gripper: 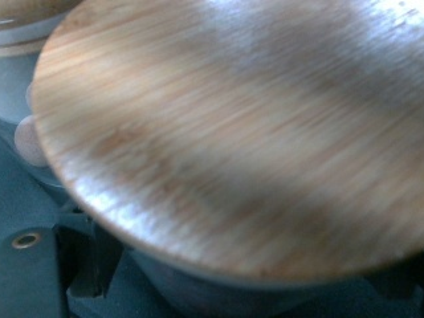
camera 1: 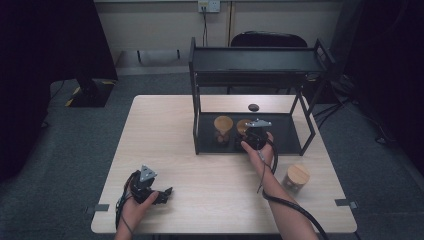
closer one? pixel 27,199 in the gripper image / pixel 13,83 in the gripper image pixel 13,83 in the gripper image
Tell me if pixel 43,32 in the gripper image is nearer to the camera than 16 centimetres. yes
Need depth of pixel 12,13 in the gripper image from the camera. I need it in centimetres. approximately 6.2 centimetres
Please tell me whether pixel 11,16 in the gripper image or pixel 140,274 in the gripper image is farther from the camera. pixel 140,274 in the gripper image
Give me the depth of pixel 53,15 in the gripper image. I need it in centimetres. approximately 6.6 centimetres
